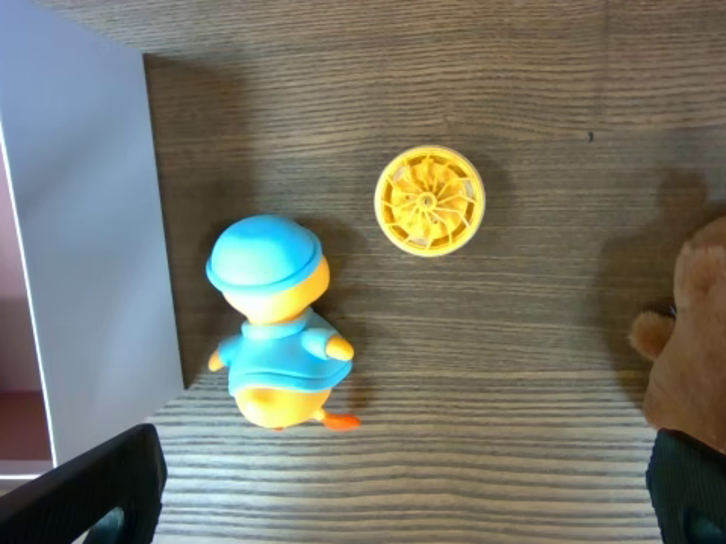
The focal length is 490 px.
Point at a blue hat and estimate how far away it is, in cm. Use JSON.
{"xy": [268, 254], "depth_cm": 21.9}
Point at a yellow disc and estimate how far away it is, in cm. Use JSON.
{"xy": [430, 195], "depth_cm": 22.7}
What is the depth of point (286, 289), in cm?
22.2
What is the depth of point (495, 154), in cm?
24.6
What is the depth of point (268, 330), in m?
0.237
